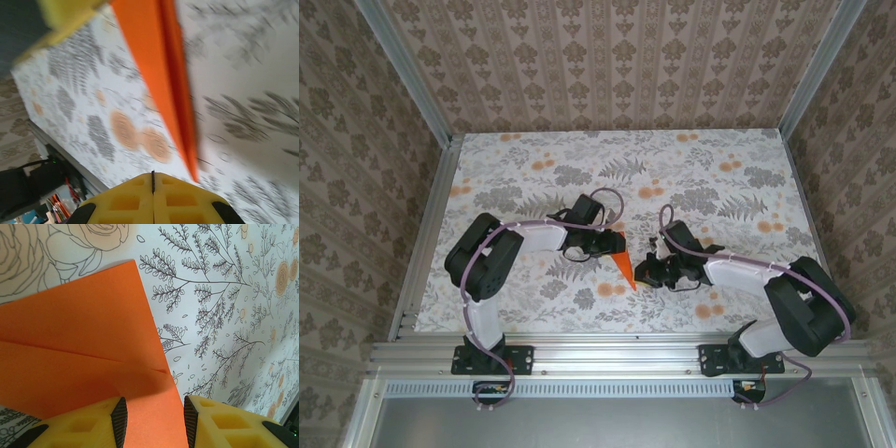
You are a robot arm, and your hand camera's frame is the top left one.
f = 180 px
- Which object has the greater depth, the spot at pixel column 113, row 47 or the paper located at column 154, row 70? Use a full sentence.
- From the camera's viewpoint, the farther of the spot at pixel column 113, row 47 and the paper located at column 154, row 70 is the spot at pixel column 113, row 47.
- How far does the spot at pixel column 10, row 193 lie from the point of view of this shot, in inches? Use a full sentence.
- The spot at pixel column 10, row 193 appears at a camera distance of 12.9 in.
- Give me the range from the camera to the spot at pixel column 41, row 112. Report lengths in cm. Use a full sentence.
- The spot at pixel column 41, row 112 lies at roughly 39.8 cm from the camera.
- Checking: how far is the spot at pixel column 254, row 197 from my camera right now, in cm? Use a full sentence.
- From the viewpoint of this photo, the spot at pixel column 254, row 197 is 9.7 cm away.
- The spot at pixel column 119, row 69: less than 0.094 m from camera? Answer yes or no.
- no
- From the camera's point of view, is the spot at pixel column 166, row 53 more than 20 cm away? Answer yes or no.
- no
